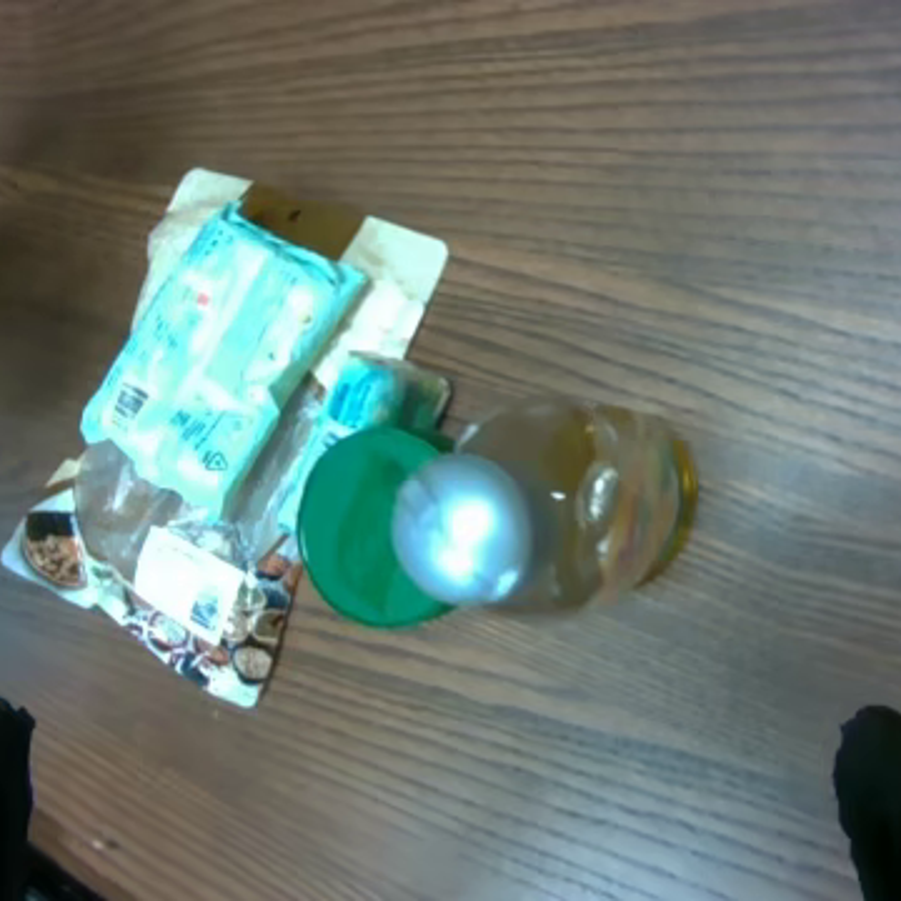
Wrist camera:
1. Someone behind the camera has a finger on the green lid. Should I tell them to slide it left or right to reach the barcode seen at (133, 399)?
left
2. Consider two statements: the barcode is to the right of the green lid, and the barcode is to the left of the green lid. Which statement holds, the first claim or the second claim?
the second claim
